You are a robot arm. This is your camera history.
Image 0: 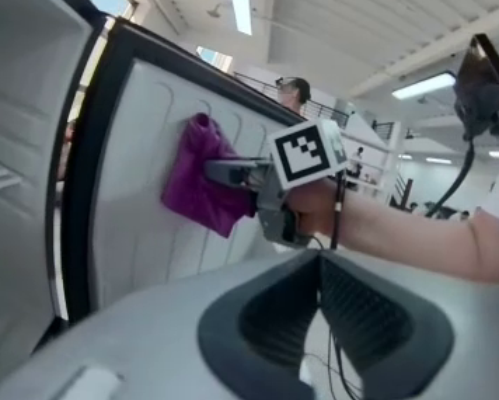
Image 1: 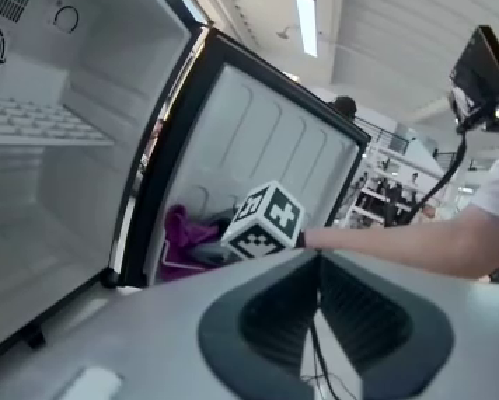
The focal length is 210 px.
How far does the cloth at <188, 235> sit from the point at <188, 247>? 1.9cm.
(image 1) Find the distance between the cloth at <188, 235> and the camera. 33.2cm.
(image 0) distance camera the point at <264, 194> 24.6cm.
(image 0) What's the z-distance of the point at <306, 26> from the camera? 204.8cm.
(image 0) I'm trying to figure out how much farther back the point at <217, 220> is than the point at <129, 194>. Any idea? 5.3cm.
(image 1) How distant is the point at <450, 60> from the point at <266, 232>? 278.2cm.
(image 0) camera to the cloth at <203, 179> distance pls 30.5cm.
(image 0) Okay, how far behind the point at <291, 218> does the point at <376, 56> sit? 181.1cm.
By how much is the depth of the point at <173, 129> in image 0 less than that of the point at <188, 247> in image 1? 6.0cm.
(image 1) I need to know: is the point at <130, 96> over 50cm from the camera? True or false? False.
